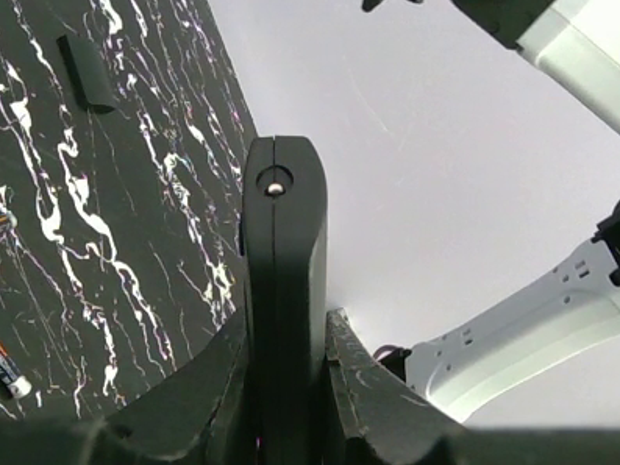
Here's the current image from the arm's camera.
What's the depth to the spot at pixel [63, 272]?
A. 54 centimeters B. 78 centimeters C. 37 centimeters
C. 37 centimeters
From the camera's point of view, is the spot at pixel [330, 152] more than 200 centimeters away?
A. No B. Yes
A. No
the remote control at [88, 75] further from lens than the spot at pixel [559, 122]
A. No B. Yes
A. No
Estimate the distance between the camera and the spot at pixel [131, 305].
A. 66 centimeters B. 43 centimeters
B. 43 centimeters
